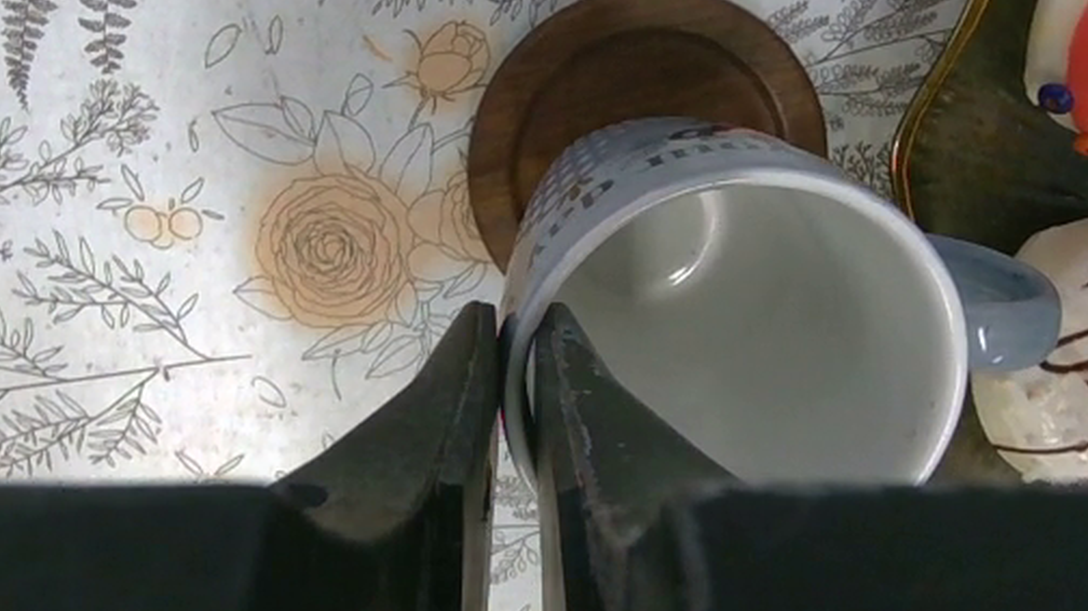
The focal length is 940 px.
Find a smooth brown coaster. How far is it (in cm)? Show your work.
Pixel: (644, 52)
Edge pixels: (468, 161), (785, 48)
Size in the image = √((785 − 468)² + (161 − 48)²) = 337 px
Physical size ≈ 8.2 cm
Distance from the camera = focal length × physical size ÷ size in the image = 940 × 8.2 ÷ 337 = 22.9 cm
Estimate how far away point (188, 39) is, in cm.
22.5
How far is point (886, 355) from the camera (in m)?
0.153
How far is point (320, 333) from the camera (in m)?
0.244
